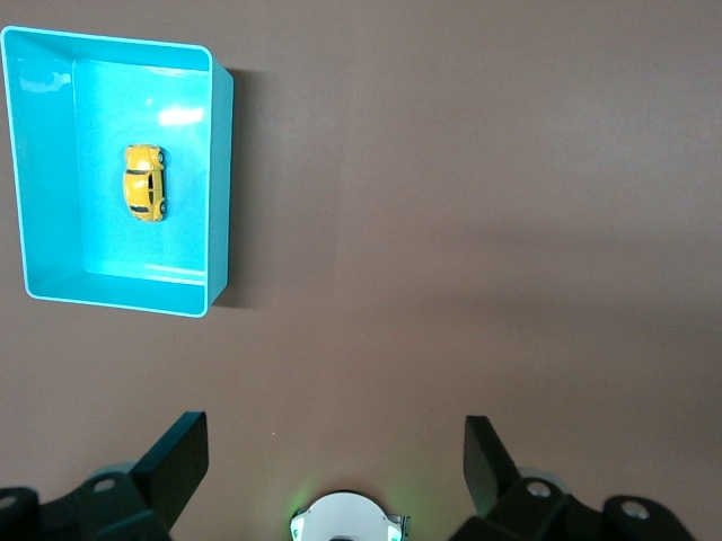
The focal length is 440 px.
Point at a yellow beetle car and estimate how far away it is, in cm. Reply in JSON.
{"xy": [143, 179], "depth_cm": 58.4}
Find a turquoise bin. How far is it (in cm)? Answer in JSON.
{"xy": [88, 96], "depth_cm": 59.4}
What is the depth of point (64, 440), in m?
0.729
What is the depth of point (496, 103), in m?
0.573
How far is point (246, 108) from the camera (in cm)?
58.8
